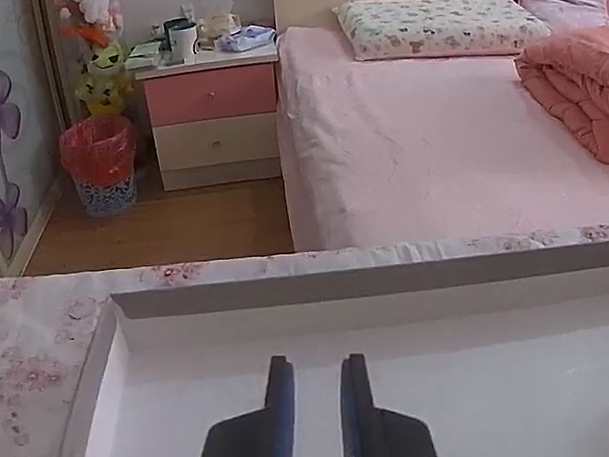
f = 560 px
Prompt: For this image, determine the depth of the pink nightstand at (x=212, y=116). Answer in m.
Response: 1.801 metres

